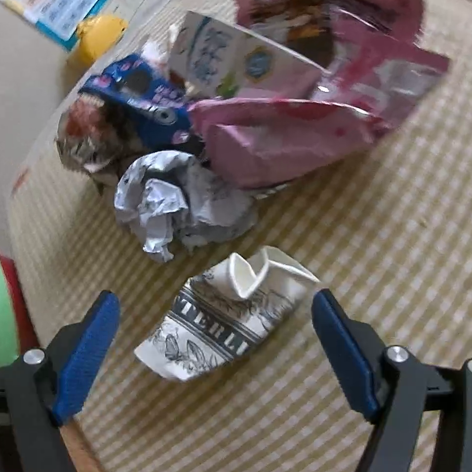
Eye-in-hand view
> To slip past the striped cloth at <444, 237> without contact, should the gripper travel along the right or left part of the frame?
left
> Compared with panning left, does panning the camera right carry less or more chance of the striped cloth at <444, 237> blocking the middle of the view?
more
